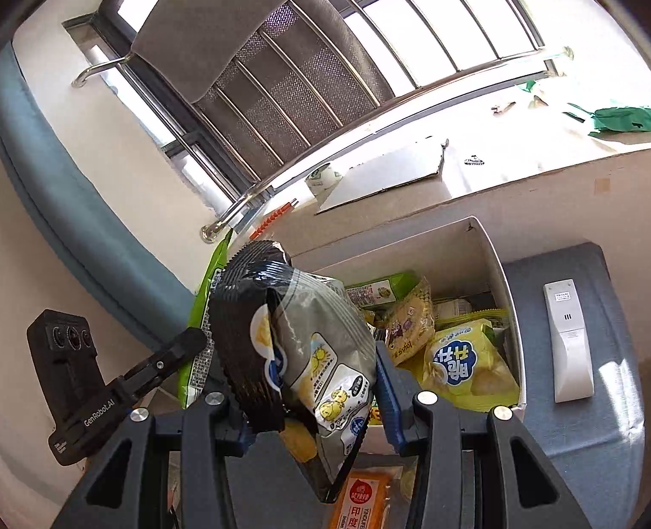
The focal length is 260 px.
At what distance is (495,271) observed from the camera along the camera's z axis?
20.5 cm

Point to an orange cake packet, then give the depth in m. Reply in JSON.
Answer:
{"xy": [362, 502], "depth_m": 0.180}

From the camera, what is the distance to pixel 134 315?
1.847 ft

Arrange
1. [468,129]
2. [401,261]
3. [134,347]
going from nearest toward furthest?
[401,261] < [468,129] < [134,347]

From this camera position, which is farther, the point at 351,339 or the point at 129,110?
the point at 129,110

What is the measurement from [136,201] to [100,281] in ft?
0.87

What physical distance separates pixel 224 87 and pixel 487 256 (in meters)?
0.88

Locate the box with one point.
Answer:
[501,285]

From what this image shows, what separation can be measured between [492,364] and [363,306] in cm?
20.8

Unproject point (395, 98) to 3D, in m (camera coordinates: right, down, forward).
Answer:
(0.190, -0.452, 0.590)

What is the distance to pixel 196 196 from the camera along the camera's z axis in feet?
2.70

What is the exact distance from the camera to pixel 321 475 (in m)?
0.08

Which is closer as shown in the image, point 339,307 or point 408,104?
point 339,307

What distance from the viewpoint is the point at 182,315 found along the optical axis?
599mm

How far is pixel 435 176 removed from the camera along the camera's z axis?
0.36 meters

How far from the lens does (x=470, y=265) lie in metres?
0.28

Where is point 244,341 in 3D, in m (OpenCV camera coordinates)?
(-0.024, 0.023, 0.073)

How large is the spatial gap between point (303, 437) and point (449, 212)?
0.30 meters

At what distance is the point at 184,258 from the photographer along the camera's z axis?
2.390ft
